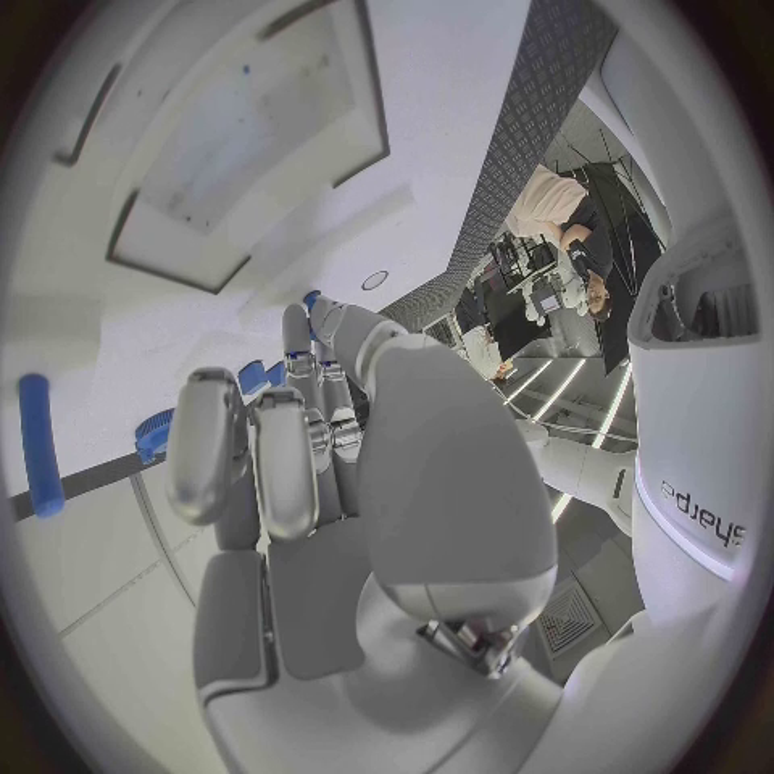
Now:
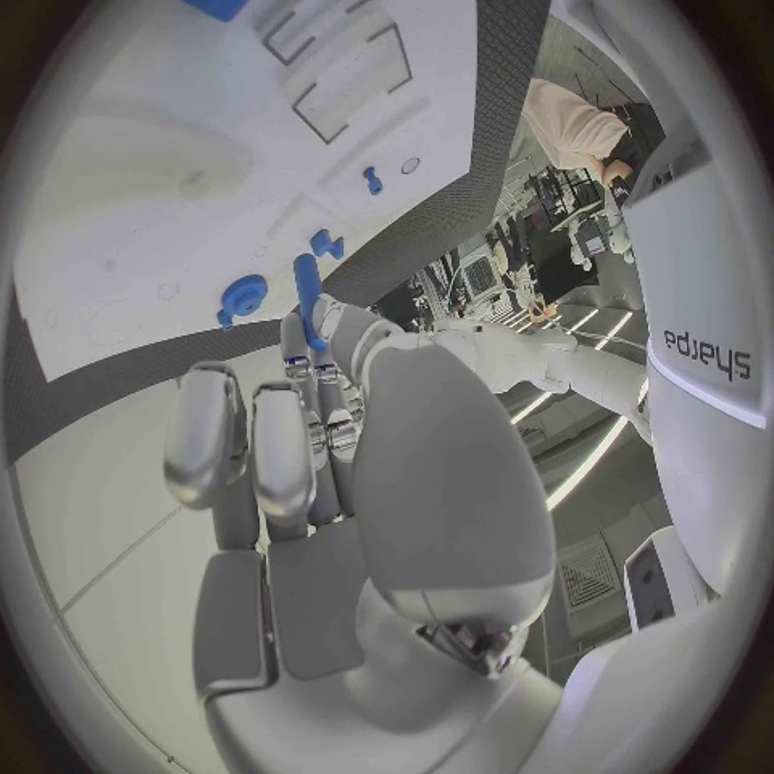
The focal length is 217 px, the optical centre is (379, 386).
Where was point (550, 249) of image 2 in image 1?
[506, 308]
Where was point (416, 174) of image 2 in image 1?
[382, 287]
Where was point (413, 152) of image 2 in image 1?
[380, 264]
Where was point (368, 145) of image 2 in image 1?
[311, 267]
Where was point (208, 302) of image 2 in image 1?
[124, 440]
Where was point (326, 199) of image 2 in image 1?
[254, 334]
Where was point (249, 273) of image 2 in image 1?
[166, 412]
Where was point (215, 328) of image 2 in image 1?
[140, 452]
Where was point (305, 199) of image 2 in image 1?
[221, 341]
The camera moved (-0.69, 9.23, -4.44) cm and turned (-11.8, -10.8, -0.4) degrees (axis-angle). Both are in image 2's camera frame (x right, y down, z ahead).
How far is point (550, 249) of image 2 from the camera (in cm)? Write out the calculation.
In image 1: (506, 308)
Lens distortion: too large to triangulate
Depth ≈ 204.7 cm
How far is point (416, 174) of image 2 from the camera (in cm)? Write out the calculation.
In image 1: (382, 287)
Lens distortion: too large to triangulate
Depth ≈ 20.5 cm
